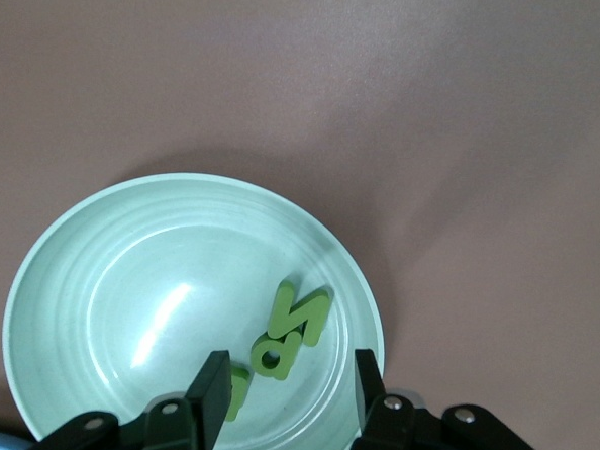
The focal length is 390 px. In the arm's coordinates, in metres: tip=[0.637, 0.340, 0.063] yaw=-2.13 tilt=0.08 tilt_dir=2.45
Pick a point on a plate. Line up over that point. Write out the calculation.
Plate: at (160, 273)
Spot straight below the gripper: (298, 313)
Error right in the image ≈ -0.078 m
Error up in the image ≈ 0.022 m
Image right, in the arm's axes = (cos(yaw), sin(yaw)) = (cos(-2.13), sin(-2.13)) = (-0.531, -0.848)
Image up, in the arm's axes = (-sin(yaw), cos(yaw)) = (0.848, -0.531)
Move = error right × image right + error up × image up = -0.078 × (-0.531, -0.848) + 0.022 × (0.848, -0.531) = (0.060, 0.054) m
New position = tip + move = (0.637, 0.340) + (0.060, 0.054) = (0.697, 0.394) m
Length of the move = √(0.060² + 0.054²) = 0.081 m
Lined up already (within 0.02 m)? 0.081 ≥ 0.02, so no
